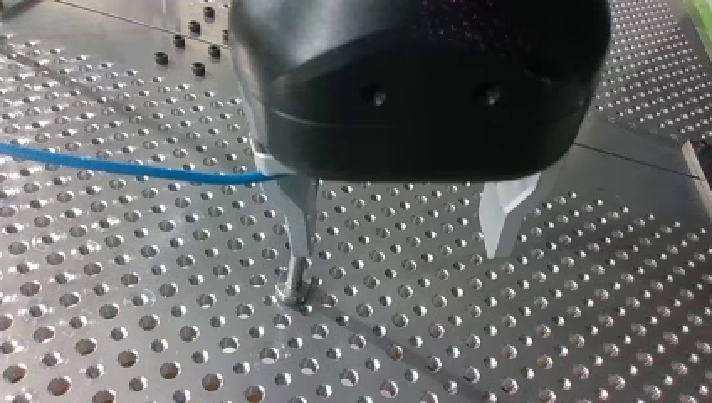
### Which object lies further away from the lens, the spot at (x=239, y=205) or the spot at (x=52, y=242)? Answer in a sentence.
The spot at (x=239, y=205) is further.

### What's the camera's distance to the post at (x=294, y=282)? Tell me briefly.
10.4 in.

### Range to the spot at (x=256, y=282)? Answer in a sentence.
I'd say 11.0 in.

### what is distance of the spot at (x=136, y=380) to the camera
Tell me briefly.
Estimated at 9.0 in.

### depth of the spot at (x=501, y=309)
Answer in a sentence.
The spot at (x=501, y=309) sits about 11.5 in away.

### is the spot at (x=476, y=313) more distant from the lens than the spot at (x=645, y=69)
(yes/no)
no

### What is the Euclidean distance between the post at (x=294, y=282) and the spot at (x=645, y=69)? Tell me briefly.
Close to 19.3 in.

